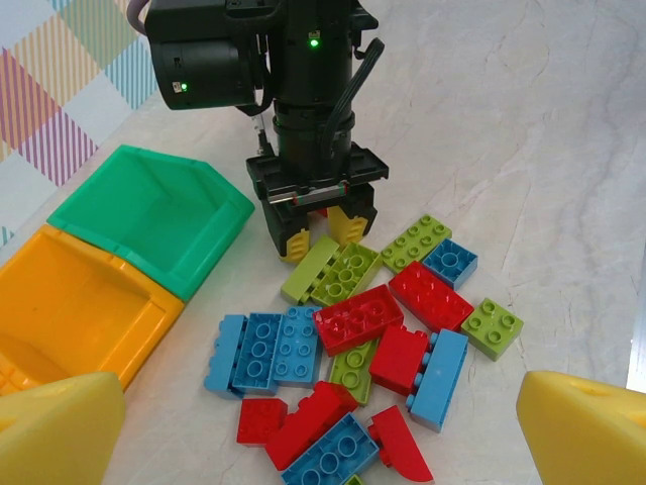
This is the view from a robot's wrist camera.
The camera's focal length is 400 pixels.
Turn the image a quarter turn counterclockwise. Which of the red lego at pixel 359,318 or the blue lego at pixel 427,404 would then be further left? -> The red lego.
Ignoring the half of the frame that the green bin at pixel 159,211 is missing from, which half remains to look at, left or right? -> Left.
Suppose the length of the green bin at pixel 159,211 minus the length of the red lego at pixel 359,318 came out below zero. Must something have gone wrong? -> Yes.
If this photo were flipped vertically, which side would the blue lego at pixel 427,404 be on, left or right? -> Right.
Suppose a gap were cut just big enough for the blue lego at pixel 427,404 to drop through. Could the green bin at pixel 159,211 be dropped through it? -> No.
